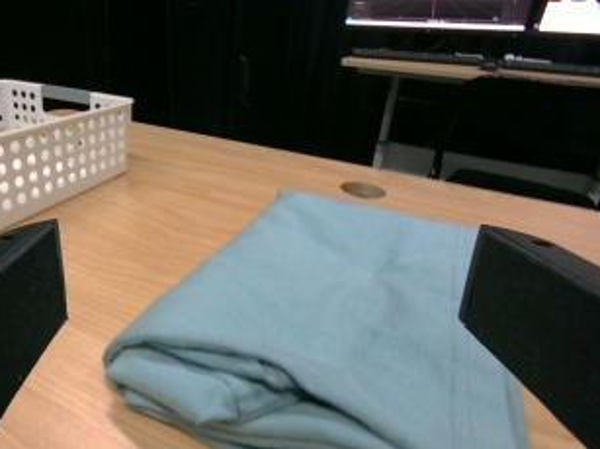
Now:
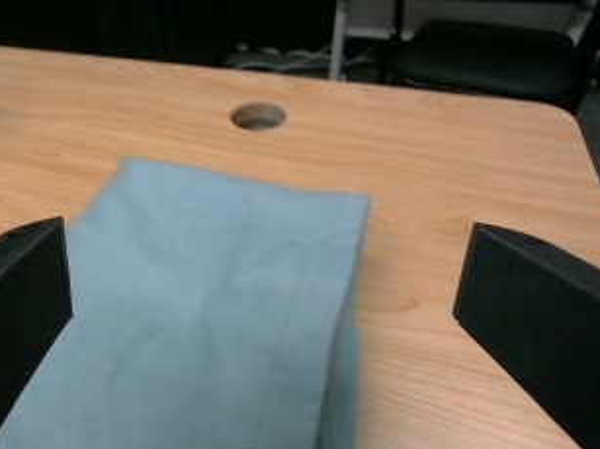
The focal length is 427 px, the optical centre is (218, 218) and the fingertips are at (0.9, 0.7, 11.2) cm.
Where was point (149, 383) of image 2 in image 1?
[350, 310]
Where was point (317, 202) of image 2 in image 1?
[450, 225]
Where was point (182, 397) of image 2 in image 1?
[381, 317]
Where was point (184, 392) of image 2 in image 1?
[382, 315]
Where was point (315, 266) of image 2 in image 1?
[460, 255]
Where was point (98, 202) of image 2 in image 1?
[274, 211]
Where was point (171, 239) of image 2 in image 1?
[340, 235]
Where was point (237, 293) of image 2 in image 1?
[404, 267]
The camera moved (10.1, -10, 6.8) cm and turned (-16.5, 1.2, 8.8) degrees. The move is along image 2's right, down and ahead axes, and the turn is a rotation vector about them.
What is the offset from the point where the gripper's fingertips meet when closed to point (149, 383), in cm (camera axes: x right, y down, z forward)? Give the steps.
Match in image 1: (350, 310)
Lens distortion: small
Corrected for the turn = (350, 310) rotated by (16.5, -1.2, -8.8) degrees = (341, 166)
Parallax in y = 166 − 383 = -217 px
Pixels from centre = 166 − 218 = -52 px
Depth = (focal length × move down − pixels from centre × move ahead) ÷ parallax = (427 × (-10) − (-52) × 6.8) ÷ (-217) = (-4270 − (-353.6)) ÷ (-217) = -3916.4 ÷ (-217) = 18.0 cm
Right of the camera = (x − centre x) × depth ÷ focal length = (149 − 218) × 18.0 ÷ 427 = -2.9 cm
Down from the camera = (y − centre y) × depth ÷ focal length = (383 − 218) × 18.0 ÷ 427 = 7.0 cm
Offset = (right, down, depth) − fingertips = (-2.9, 7.0, 18.0) − (0.9, 0.7, 11.2) = (-3.8, 6.3, 6.8) cm
Would closing now pinch that exact spot? no
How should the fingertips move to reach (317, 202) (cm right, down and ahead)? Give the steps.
Match in image 1: (450, 225)
Lens distortion: small
Corrected for the turn = (450, 225) rotated by (16.5, -1.2, -8.8) degrees = (438, 63)
Parallax in y = 63 − 202 = -139 px
Pixels from centre = 63 − 218 = -155 px
Depth = (focal length × move down − pixels from centre × move ahead) ÷ parallax = (427 × (-10) − (-155) × 6.8) ÷ (-139) = (-4270 − (-1054)) ÷ (-139) = -3216 ÷ (-139) = 23.1 cm
Right of the camera = (x − centre x) × depth ÷ focal length = (317 − 218) × 23.1 ÷ 427 = 5.4 cm
Down from the camera = (y − centre y) × depth ÷ focal length = (202 − 218) × 23.1 ÷ 427 = -0.9 cm
Offset = (right, down, depth) − fingertips = (5.4, -0.9, 23.1) − (0.9, 0.7, 11.2) = (4.5, -1.6, 11.9) cm
Would closing now pinch that exact spot? no
